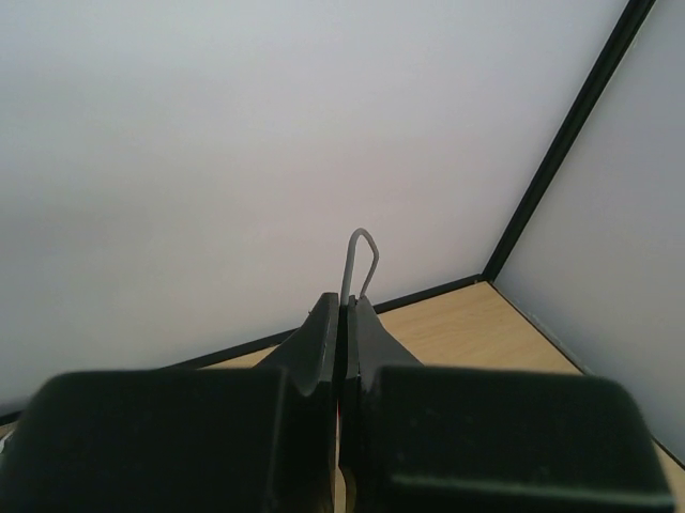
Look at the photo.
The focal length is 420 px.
Does the spot at <448, 48> fall at a range of less than 120 centimeters from the camera?

yes

Which of these two is further from the camera: the spot at <302, 124>, the spot at <86, 412>?

the spot at <302, 124>

Any idea how far the spot at <86, 412> is from the spot at <125, 82>?

48.5 centimeters

Depth reading at the spot at <590, 208>?

88.3 centimeters

Seen from the camera, which is farther off, the spot at <562, 285> or the spot at <270, 452>?

the spot at <562, 285>

Looking at this photo, what's the depth of the spot at <125, 82>?

42.8 centimeters

